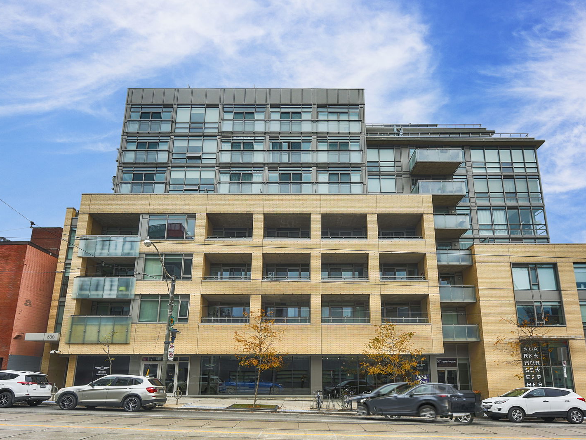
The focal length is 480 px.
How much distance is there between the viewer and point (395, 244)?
33828 mm

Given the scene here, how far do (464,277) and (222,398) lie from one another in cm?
1944

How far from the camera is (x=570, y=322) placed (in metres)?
32.3

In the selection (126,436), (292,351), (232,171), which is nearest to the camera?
(126,436)

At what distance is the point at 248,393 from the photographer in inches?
1256

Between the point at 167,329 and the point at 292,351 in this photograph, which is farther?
the point at 292,351

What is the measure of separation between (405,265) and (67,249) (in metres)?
24.7

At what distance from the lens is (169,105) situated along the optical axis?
41051mm

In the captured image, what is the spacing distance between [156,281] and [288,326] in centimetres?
939

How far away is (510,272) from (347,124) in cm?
1712

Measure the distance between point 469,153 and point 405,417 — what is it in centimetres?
2684

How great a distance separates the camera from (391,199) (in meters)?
35.0

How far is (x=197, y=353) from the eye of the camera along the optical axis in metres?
31.4

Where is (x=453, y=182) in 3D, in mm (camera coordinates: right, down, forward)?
(12482, -2899, 37263)

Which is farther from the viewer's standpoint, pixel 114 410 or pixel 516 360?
pixel 516 360

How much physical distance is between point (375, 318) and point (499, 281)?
30.5 ft

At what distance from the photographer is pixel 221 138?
4007cm

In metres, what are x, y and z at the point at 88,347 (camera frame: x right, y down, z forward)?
(-13.31, 8.31, 32.00)

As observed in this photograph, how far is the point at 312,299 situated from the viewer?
107 ft

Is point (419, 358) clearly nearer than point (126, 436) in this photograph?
No

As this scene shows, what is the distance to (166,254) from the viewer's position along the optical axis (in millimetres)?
33686

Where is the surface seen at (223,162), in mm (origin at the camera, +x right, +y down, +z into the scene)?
(-5626, -4623, 39408)

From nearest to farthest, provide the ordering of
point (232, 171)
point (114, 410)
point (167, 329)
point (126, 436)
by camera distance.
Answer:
point (126, 436) < point (114, 410) < point (167, 329) < point (232, 171)
